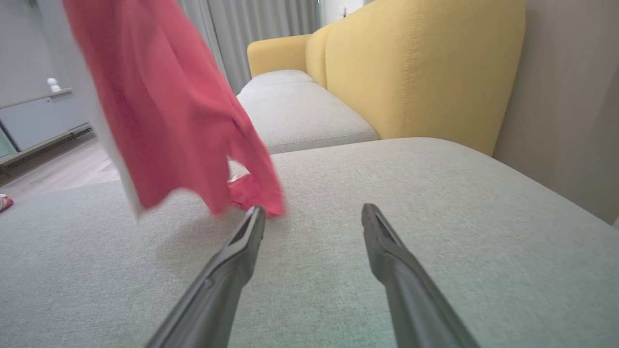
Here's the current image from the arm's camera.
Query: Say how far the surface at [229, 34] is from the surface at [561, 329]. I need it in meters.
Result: That's roughly 3.846 m.
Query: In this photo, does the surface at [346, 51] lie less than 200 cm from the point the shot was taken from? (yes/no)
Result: yes
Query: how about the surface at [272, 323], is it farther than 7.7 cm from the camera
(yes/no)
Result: yes
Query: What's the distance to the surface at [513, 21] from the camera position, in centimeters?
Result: About 50.2 cm from the camera.
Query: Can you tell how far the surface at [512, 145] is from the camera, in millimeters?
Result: About 629 mm from the camera.
